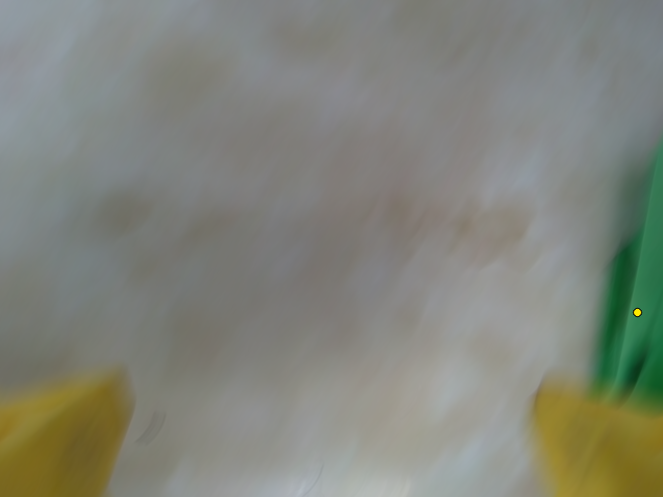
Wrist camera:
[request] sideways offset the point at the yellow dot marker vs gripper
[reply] 14.2 centimeters right.
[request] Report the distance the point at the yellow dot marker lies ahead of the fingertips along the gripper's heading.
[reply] 8.6 centimeters.
